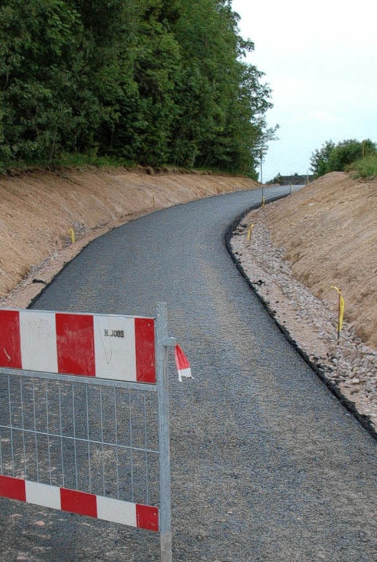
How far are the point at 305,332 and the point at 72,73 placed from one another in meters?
15.8

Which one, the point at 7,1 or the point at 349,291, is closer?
the point at 349,291

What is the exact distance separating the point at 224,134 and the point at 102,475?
46.9 metres

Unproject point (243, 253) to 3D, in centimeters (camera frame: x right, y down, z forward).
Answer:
(169, -85, 1723)

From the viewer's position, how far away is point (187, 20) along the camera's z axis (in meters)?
42.8

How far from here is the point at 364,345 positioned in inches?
343

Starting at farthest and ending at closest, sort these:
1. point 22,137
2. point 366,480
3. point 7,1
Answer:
point 22,137 → point 7,1 → point 366,480

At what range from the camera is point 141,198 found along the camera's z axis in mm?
29531

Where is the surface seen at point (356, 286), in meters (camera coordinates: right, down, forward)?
(3.27, 0.10, 10.95)

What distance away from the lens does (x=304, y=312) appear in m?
10.8

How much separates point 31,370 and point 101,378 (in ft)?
1.88

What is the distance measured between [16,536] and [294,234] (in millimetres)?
14948

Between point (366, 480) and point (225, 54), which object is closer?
point (366, 480)

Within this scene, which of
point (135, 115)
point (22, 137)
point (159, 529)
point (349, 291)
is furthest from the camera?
point (135, 115)

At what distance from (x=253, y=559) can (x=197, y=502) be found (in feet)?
2.60

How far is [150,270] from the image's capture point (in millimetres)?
14234

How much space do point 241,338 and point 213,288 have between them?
11.4ft

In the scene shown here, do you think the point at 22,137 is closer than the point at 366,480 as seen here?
No

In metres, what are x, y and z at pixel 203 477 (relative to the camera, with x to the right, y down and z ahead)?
(0.13, 1.72, 4.91)

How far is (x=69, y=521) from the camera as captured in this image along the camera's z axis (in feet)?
13.9

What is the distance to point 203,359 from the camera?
8117mm

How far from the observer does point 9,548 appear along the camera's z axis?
3898 millimetres

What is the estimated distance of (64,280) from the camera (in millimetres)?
13281
